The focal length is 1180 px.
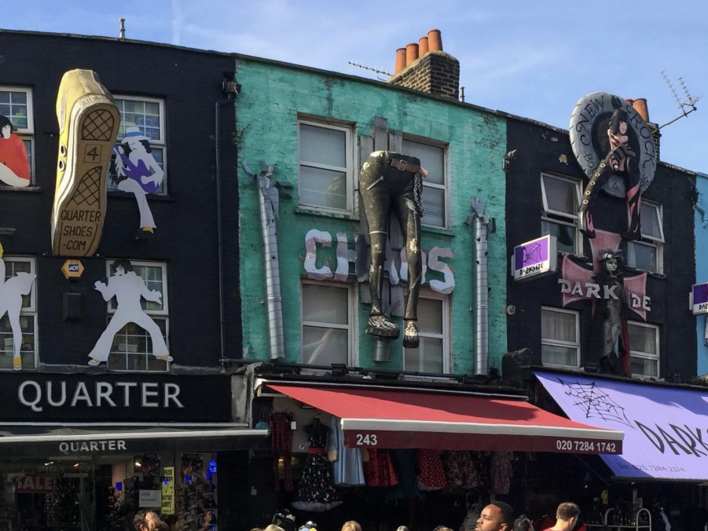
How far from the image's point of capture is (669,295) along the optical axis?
22.2m

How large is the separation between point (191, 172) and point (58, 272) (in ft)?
7.50

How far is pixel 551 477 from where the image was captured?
19.2 metres

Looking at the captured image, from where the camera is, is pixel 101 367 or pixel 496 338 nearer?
pixel 101 367

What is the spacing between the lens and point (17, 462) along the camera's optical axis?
1507 cm

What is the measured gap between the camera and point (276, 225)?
54.4ft

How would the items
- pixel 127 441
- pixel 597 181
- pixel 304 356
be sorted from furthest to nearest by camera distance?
pixel 597 181
pixel 304 356
pixel 127 441

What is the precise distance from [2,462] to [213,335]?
3105mm

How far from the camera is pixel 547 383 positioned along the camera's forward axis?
18.6m

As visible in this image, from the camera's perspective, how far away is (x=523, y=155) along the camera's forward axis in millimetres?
19827

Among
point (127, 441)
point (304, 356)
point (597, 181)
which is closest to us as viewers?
point (127, 441)

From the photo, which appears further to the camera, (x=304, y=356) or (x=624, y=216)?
(x=624, y=216)

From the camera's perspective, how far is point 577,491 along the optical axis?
1931cm

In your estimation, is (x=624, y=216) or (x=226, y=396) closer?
(x=226, y=396)

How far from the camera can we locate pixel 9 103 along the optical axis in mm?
15558

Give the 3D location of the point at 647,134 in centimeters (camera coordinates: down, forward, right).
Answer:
(-240, 2157, 539)

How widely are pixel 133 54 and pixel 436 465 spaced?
7112 mm

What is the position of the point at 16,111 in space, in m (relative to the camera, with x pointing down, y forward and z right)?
(-1.98, 15.57, -4.35)

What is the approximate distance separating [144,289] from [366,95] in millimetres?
4753

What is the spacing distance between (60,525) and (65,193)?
172 inches

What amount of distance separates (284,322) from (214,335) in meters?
1.07

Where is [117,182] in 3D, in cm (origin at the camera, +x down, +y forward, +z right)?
(-108, 1570, -309)

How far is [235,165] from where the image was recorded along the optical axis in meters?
16.5
